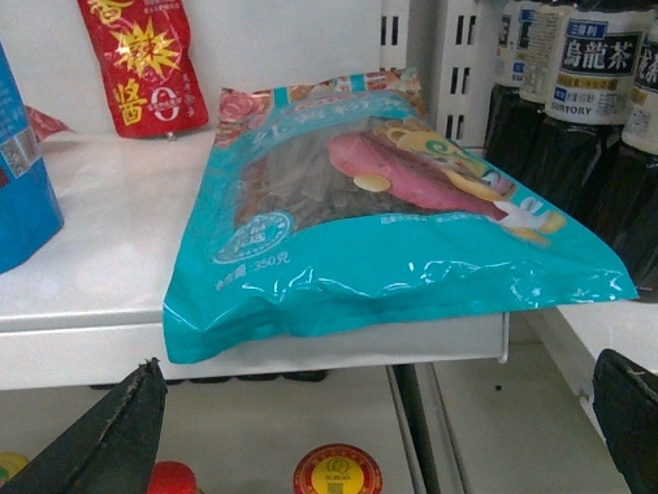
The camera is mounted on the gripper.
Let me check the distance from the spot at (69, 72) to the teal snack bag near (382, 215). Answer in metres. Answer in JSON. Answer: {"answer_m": 0.411}
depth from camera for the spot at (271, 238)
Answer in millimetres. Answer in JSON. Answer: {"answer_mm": 253}
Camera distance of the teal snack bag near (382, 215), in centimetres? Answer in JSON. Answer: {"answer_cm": 25.1}
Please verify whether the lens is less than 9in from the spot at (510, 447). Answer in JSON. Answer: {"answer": false}
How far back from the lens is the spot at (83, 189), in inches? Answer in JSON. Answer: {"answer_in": 16.0}
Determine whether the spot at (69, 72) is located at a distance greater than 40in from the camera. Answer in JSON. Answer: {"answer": false}
